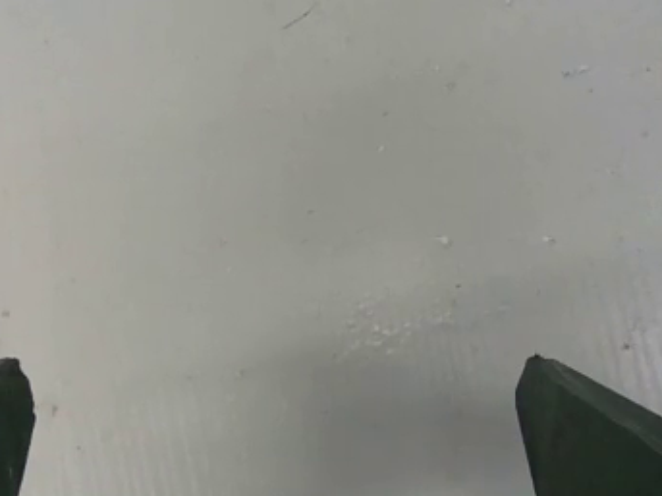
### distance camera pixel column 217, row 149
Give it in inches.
11.0 in.

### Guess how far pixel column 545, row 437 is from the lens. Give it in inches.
5.4 in.

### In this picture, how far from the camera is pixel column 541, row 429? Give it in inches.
5.5 in.

